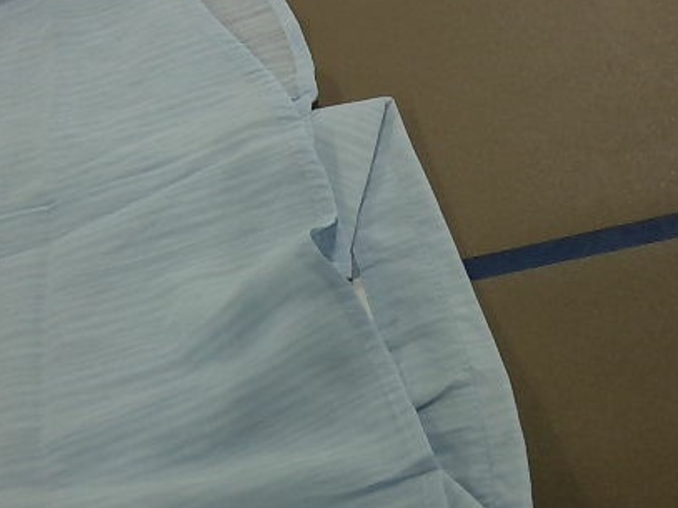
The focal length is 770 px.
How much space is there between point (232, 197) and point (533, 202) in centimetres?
13.5

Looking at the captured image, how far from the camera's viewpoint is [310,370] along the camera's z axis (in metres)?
0.30

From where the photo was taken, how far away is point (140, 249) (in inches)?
14.00

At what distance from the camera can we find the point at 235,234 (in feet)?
1.12

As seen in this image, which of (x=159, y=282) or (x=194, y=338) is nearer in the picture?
(x=194, y=338)

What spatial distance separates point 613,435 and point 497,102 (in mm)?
149

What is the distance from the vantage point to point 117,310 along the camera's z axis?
34.3cm

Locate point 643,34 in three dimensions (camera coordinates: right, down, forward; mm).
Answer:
(129, -93, 320)

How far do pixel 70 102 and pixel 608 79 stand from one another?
0.27 meters

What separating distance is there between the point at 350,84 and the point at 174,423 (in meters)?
0.17

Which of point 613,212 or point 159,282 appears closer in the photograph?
point 613,212

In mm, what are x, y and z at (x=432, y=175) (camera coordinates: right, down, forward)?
(40, -33, 326)

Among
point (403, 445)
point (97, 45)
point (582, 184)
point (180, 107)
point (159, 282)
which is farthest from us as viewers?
point (97, 45)

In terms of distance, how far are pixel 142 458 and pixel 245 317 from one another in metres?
0.07

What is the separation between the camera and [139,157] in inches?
14.96

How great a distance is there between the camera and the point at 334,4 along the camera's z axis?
1.254 feet

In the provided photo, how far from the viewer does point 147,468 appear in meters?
0.30

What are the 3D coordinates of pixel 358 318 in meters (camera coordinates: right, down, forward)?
(0.008, 0.025, 0.301)

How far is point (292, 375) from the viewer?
11.85 inches

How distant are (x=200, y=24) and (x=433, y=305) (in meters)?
0.21

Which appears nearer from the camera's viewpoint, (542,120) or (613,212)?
(613,212)

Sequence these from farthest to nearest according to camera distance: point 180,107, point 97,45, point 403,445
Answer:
point 97,45 → point 180,107 → point 403,445

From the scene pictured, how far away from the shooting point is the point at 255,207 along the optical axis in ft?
1.13
